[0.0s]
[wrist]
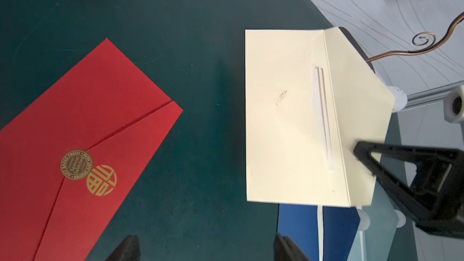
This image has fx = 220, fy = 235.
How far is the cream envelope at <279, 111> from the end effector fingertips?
approximately 18.9 cm
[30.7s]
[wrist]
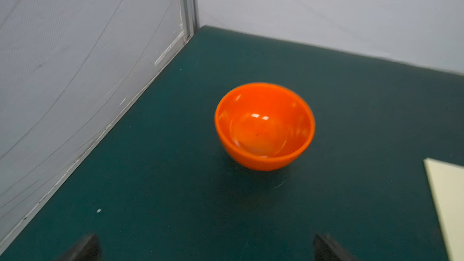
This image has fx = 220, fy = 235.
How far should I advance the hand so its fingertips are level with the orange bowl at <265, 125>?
approximately 20.2 cm
